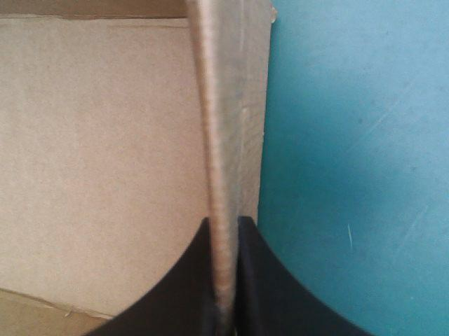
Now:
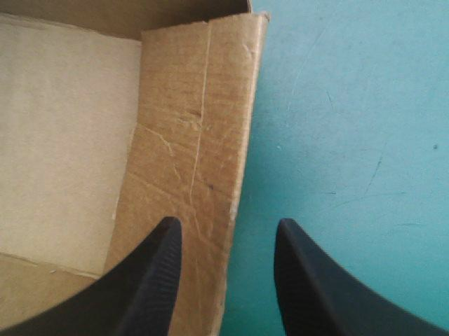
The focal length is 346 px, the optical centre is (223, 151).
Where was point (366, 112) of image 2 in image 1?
[398, 266]
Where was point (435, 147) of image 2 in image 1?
out of view
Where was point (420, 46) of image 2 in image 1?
out of view
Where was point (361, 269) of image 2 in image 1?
out of view
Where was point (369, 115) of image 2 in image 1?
[401, 271]
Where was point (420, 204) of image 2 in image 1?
out of view
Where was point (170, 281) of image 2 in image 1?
on the gripper
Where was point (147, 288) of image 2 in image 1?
on the gripper
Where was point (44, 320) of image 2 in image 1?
on the gripper
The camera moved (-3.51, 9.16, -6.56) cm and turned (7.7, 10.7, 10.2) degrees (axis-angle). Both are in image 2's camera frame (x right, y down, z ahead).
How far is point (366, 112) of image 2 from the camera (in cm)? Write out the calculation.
In image 1: (398, 266)
Lens distortion: small
With the camera's turn undone = (398, 266) rotated by (-7.7, -10.7, -10.2) degrees = (350, 282)
Shift in y = 282 - 112 = 170 px
Pixels from centre = 282 - 151 = 131 px
Depth = (focal length * move down - pixels from centre * move ahead) / shift = (346 * 9.16 - 131 * (-6.56)) / 170 = (3169.36 - (-859.36)) / 170 = 4028.72 / 170 = 23.7 cm
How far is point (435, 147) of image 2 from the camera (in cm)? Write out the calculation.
In image 1: out of view, so can't triangulate
Depth: about 23.5 cm
